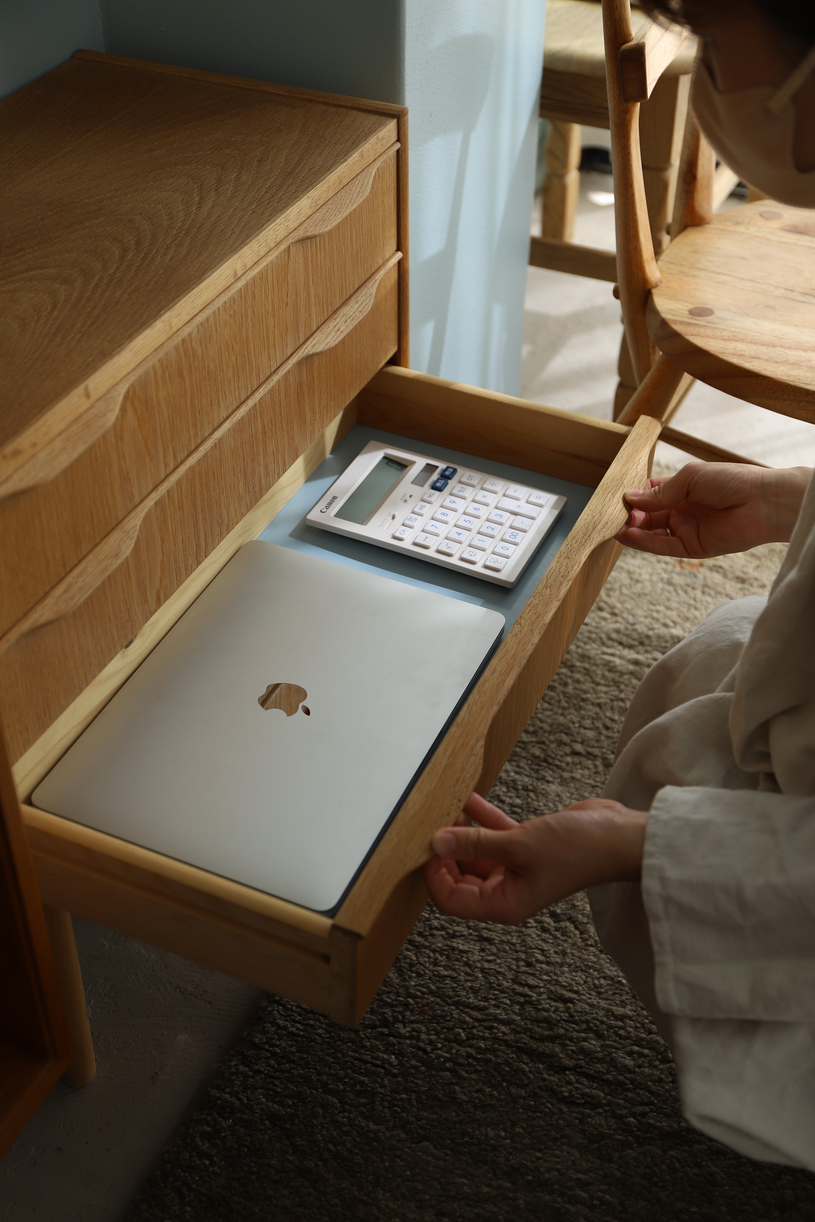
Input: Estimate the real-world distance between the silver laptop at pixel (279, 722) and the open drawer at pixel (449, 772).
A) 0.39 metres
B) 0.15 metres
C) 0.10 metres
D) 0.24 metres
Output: B) 0.15 metres
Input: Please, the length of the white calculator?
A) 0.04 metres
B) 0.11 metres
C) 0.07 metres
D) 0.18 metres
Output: D) 0.18 metres
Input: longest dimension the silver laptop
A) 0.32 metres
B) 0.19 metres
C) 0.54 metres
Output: A) 0.32 metres
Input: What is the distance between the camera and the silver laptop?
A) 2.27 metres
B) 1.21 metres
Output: B) 1.21 metres
